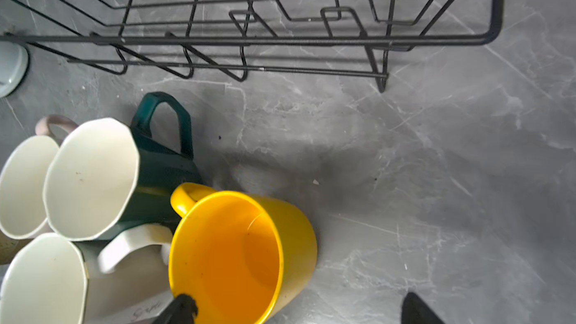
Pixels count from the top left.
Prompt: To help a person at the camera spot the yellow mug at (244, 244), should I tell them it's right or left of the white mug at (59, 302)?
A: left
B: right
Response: B

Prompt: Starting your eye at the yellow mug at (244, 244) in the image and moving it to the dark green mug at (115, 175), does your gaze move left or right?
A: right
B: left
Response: B

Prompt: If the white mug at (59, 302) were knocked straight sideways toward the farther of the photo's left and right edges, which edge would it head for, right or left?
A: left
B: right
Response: B

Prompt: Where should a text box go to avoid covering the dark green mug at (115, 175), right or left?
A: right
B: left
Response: A

